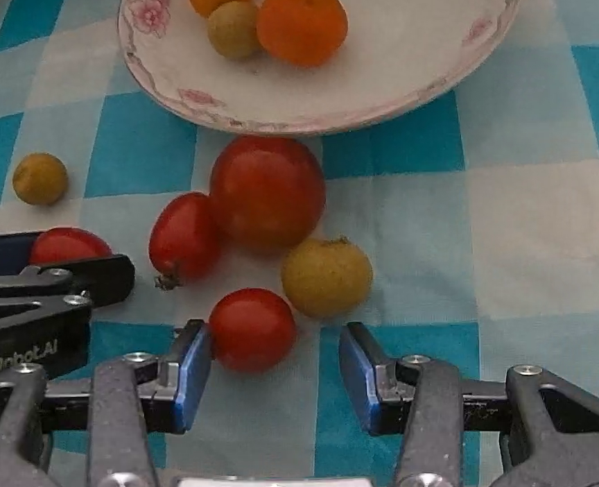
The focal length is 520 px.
> Which one's nearer, point <181, 382> or point <261, 93>?
Point <181, 382>
> Give me the direct distance from point <299, 16> to point <261, 93>. (Unit: mm)
37 mm
> So is point <436, 320> further from the camera than 70 mm, would you say? Yes or no?
Yes
> Check: point <545, 251> nearer than 300 mm to camera? Yes or no?
Yes
> Which has the lower depth value, point <352, 23> or point <440, 283>?
Point <440, 283>
> Please tell me the depth of point <299, 16> as seen from the camera. (Unit: mm)
188 mm
